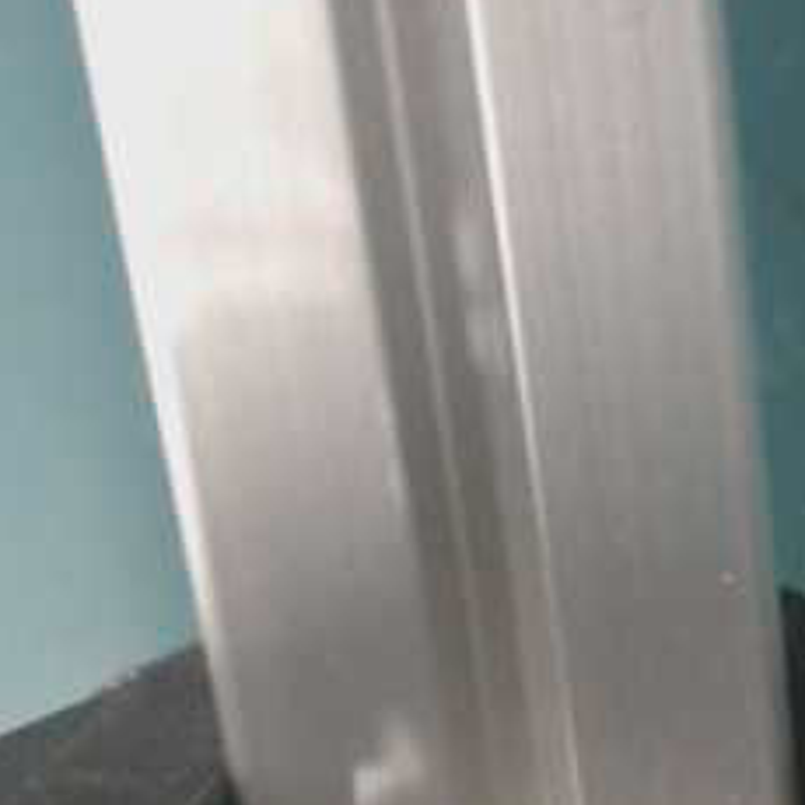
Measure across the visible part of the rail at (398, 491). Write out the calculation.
Actual size ≈ 2.9 cm
Edge pixels: (181, 512), (759, 457)
Size in the image = √((759 − 181)² + (512 − 457)²) = 581 px
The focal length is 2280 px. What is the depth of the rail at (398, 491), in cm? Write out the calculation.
Distance = focal length × actual size ÷ size in the image = 2280 × 2.9 ÷ 581 = 11.4 cm
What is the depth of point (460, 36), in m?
0.11
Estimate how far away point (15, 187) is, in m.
0.19
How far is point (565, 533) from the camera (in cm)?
11.6
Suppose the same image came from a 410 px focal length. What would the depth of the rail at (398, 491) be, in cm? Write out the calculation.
Distance = focal length × actual size ÷ size in the image = 410 × 2.9 ÷ 581 = 2.0 cm
